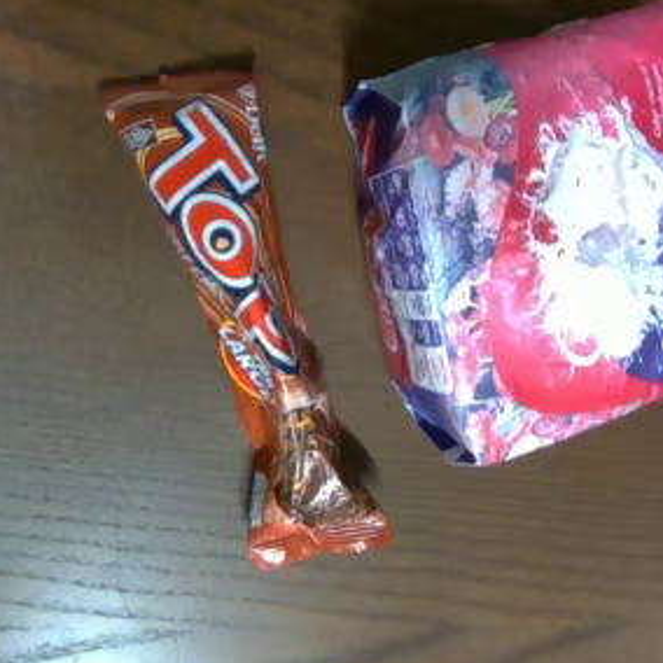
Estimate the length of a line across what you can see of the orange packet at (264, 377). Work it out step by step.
True size ≈ 17.0 cm
Edges: (174, 75), (317, 553)
Apparent size = √((317 − 174)² + (553 − 75)²) = 499 px
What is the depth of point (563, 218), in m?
0.232
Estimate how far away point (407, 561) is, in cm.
31.1
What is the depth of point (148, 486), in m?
0.274
